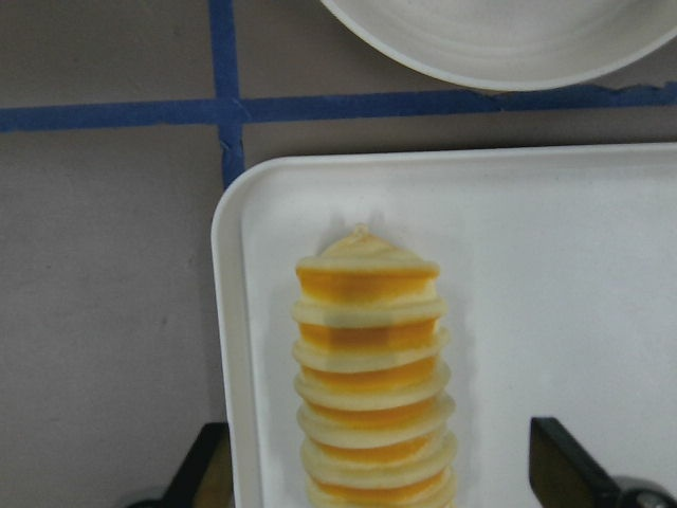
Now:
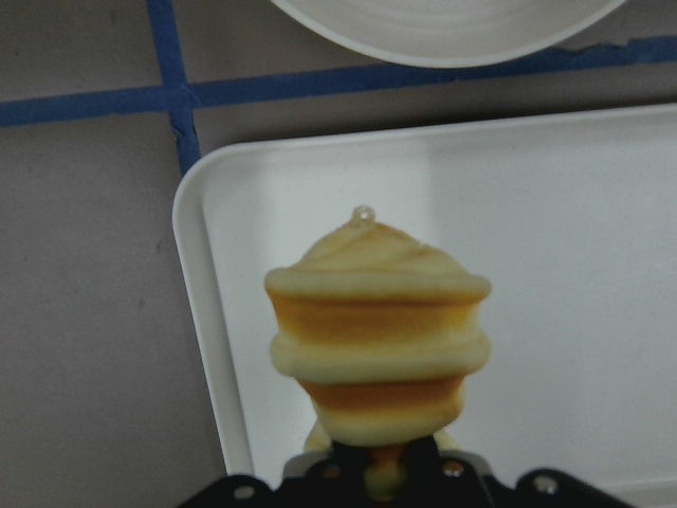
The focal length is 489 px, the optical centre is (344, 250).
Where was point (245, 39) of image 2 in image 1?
[301, 60]
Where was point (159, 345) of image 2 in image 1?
[177, 369]
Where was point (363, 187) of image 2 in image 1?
[405, 211]
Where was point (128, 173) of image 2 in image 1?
[169, 183]
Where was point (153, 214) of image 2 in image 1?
[190, 227]
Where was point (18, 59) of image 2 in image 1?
[75, 65]
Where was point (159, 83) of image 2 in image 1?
[212, 96]
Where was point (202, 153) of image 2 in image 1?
[247, 167]
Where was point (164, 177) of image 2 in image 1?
[205, 189]
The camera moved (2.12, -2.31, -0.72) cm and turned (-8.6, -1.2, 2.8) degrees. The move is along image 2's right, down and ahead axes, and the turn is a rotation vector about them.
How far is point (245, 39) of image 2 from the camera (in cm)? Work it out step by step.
Match in image 1: (301, 60)
Lens distortion: small
With the camera's turn undone = (301, 60) rotated by (8.6, 1.2, -2.8) degrees = (297, -28)
Parallax in y = -28 - 39 = -67 px
Pixels from centre = -28 - 250 = -278 px
Depth = (focal length * move down - pixels from centre * move ahead) / parallax = (489 * (-2.31) - (-278) * (-0.72)) / (-67) = (-1129.59 - 200.16) / (-67) = -1329.75 / (-67) = 19.8 cm
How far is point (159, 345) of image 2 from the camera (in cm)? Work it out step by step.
Match in image 1: (177, 369)
Lens distortion: small
With the camera's turn undone = (177, 369) rotated by (8.6, 1.2, -2.8) degrees = (197, 300)
Parallax in y = 300 - 345 = -45 px
Pixels from centre = 300 - 250 = 50 px
Depth = (focal length * move down - pixels from centre * move ahead) / parallax = (489 * (-2.31) - 50 * (-0.72)) / (-45) = (-1129.59 - (-36)) / (-45) = -1093.59 / (-45) = 24.3 cm
